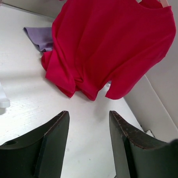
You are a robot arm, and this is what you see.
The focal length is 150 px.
Operator: need to line the fingers up with the shirt located at x=113, y=43, which way, left or right?
Robot: right
Operator: Find the distance between the shirt located at x=113, y=43 and the camera. Roughly is fine. Say it as you would aloud.
Robot: fifty-three centimetres
